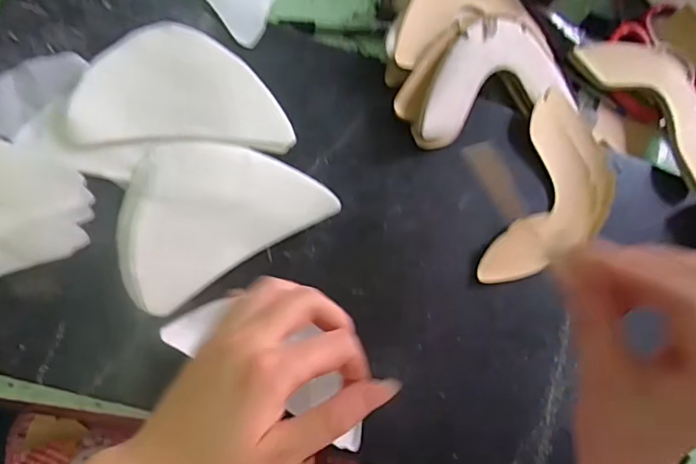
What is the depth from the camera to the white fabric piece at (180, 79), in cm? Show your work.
Opposite edges: (65, 116), (292, 126)
Actual span across the line of sight ~ 15.9 cm
Apparent span = sqrt((292 - 65)**2 + (126 - 116)**2) = 227 px
Focal length ~ 500 px
Distance = focal length * actual span / apparent span = 500 * 15.9 / 227 = 35.0 cm
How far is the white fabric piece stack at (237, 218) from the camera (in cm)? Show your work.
Opposite edges: (131, 299), (322, 184)
Actual span across the line of sight ~ 15.5 cm
Apparent span = sqrt((322 - 131)**2 + (299 - 184)**2) = 223 px
Distance = focal length * actual span / apparent span = 500 * 15.5 / 223 = 34.8 cm
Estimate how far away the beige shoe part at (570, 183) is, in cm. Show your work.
Opposite edges: (555, 88), (485, 284)
Actual span across the line of sight ~ 16.8 cm
Apparent span = sqrt((555 - 485)**2 + (284 - 88)**2) = 208 px
Distance = focal length * actual span / apparent span = 500 * 16.8 / 208 = 40.4 cm
